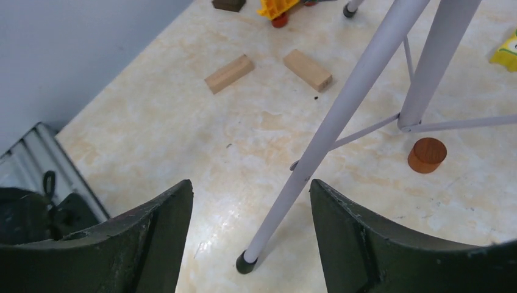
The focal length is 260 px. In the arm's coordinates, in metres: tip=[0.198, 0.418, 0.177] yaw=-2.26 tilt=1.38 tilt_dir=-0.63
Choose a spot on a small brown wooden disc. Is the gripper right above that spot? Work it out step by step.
Small brown wooden disc: pixel (428, 154)
Spot straight below the gripper: (279, 218)
Gap right in the image ~ 0.141 m
Gap up in the image ~ 0.067 m
Image right, in the arm's axes = (cos(yaw), sin(yaw)) = (cos(-2.26), sin(-2.26)) = (-0.636, -0.772)
Image up, in the arm's axes = (-sin(yaw), cos(yaw)) = (0.772, -0.636)
Move = gap right * image right + gap up * image up = 0.141 * (-0.636, -0.772) + 0.067 * (0.772, -0.636) = (-0.038, -0.151) m
Goal = tip + move = (0.198, 0.418) + (-0.038, -0.151) = (0.160, 0.267) m
Length of the move = sqrt((-0.038)**2 + (-0.151)**2) = 0.156 m
Lined up (within 0.02 m)? 0.156 >= 0.02, so no
